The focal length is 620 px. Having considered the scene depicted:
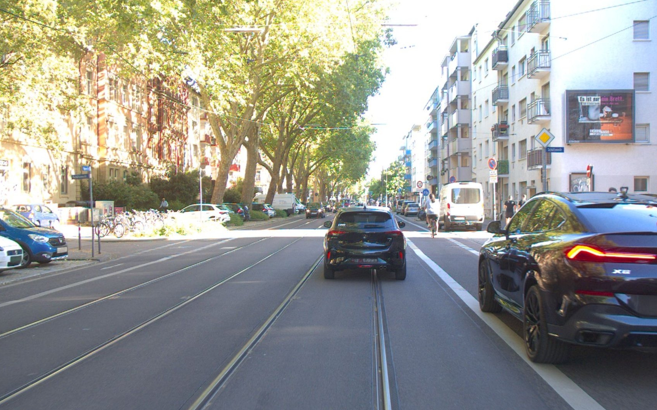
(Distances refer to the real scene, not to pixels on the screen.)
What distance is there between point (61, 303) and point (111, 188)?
39.2 meters

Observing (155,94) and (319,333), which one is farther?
(155,94)

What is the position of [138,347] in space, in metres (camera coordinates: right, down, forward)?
(-2.08, 1.48, 6.89)

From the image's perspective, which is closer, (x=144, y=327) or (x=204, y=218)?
(x=144, y=327)

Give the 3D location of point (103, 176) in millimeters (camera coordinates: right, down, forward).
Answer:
(-17964, -2154, 50141)

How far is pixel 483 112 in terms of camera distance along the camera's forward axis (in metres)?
55.4

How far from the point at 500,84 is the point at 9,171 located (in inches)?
1391

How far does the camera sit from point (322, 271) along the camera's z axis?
14.2 m

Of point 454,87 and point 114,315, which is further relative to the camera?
point 454,87

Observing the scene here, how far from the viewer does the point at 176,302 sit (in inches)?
389

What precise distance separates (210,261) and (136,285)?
177 inches

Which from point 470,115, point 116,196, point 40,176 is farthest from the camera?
point 470,115

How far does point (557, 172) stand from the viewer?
1369 inches

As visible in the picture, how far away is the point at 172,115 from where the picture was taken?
68.8 meters

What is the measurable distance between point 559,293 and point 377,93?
166 ft

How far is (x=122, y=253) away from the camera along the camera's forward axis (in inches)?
859

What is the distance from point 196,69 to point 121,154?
2311 cm

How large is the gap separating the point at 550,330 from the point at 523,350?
0.82 m

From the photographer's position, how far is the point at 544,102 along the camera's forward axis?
35957mm

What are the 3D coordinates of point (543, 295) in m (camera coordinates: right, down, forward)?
(1.89, 0.76, 5.42)

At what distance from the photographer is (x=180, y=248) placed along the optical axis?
74.2 ft

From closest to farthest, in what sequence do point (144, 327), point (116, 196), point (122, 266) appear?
point (144, 327)
point (122, 266)
point (116, 196)

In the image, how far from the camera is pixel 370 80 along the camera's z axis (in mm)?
47502
